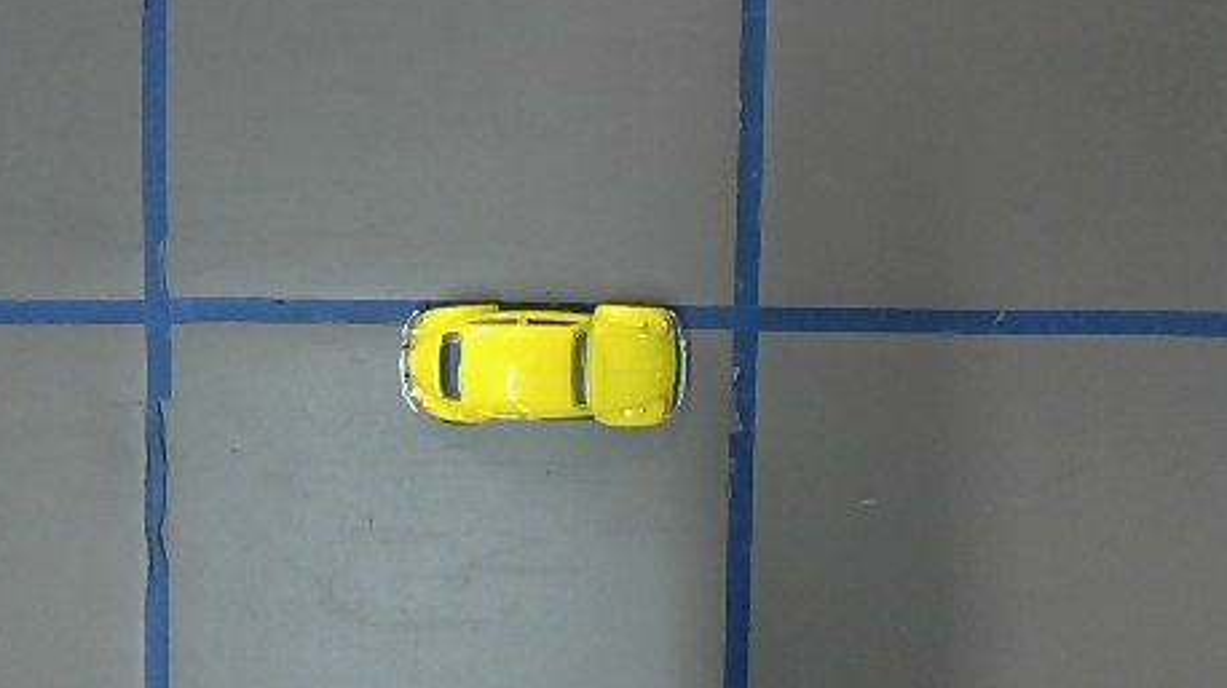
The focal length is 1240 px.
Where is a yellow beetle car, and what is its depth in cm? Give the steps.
Location: (606, 365)
Opposite edges: (402, 362), (686, 367)
Apparent size = √((686 - 402)² + (367 - 362)²) = 284 px
Real size ≈ 11.2 cm
Depth = focal length · real size / apparent size = 1240 · 11.2 / 284 = 48.9 cm
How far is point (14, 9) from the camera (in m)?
0.51
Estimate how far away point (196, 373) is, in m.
0.51
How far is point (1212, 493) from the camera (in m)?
0.50
